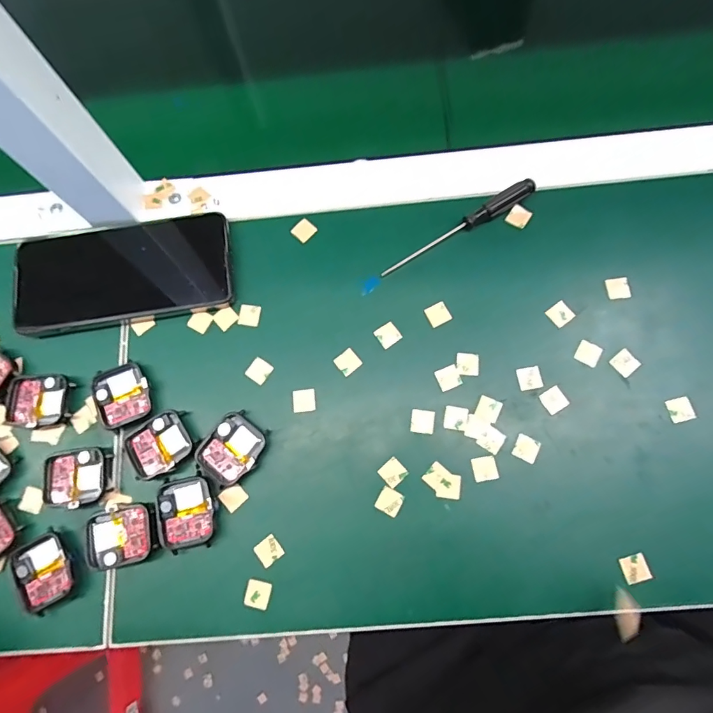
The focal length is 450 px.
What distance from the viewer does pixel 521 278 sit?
0.339 m

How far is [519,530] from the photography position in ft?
0.963

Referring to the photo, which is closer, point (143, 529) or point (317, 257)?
point (143, 529)

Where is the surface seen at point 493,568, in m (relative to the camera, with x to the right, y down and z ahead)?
(0.088, 0.136, 0.288)

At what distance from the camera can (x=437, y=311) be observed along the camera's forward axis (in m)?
0.331

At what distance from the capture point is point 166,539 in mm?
296

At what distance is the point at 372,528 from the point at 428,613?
6.1cm

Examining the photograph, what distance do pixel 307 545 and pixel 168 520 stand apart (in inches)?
3.72

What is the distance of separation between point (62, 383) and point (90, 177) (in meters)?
0.146

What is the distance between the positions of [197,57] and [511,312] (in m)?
0.721

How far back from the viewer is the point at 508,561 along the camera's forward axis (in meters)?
0.289

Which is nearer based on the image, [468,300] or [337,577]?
[337,577]

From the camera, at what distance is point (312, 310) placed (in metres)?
0.339

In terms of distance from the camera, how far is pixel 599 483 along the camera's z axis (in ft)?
0.975

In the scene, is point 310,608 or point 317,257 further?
point 317,257

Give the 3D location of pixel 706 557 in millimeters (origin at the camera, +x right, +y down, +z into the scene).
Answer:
(224, 128, 287)

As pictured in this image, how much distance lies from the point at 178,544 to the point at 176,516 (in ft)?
0.060

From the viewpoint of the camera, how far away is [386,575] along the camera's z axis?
29.0cm

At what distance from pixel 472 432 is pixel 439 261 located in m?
0.129

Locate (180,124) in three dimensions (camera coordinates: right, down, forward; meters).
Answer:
(-0.315, -0.415, 0.803)

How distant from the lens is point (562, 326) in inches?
12.76
